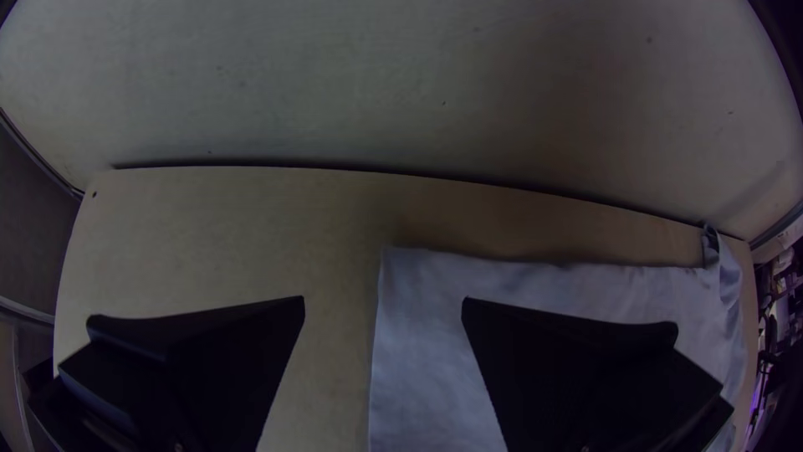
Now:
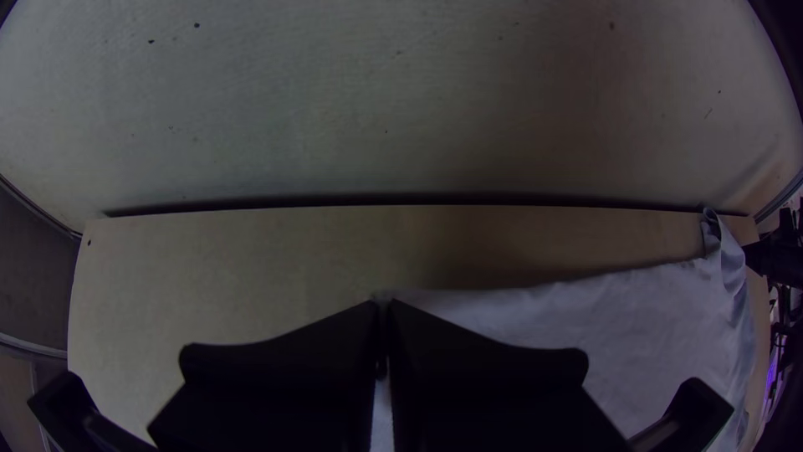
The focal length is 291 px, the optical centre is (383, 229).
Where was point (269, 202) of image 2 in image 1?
[302, 165]
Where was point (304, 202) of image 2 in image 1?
[340, 169]
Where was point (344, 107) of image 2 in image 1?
[411, 72]
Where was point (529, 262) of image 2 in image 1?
[556, 247]
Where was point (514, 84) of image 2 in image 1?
[564, 78]
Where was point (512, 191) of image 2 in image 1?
[540, 180]
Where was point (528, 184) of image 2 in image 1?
[555, 175]
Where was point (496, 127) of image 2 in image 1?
[541, 115]
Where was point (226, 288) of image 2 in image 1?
[252, 247]
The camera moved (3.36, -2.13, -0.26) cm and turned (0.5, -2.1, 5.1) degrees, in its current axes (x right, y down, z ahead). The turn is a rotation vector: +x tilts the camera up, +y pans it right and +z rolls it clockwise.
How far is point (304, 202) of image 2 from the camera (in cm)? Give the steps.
Match in image 1: (340, 169)
Lens distortion: small
Without the rotation = (340, 169) rotated by (-0.5, 2.1, -5.1) degrees = (346, 175)
Disparity in x = 346 - 304 = 42 px
Pixels from centre = 346 - 383 = -37 px
Depth = (focal length * move right - pixels from centre * move ahead) / disparity = (291 * 3.36 - (-37) * (-0.26)) / 42 = (977.76 - 9.62) / 42 = 968.14 / 42 = 23.1 cm
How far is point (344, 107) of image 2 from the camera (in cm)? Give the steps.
Match in image 1: (411, 72)
Lens distortion: too large to triangulate
Depth by eye: about 14.4 cm
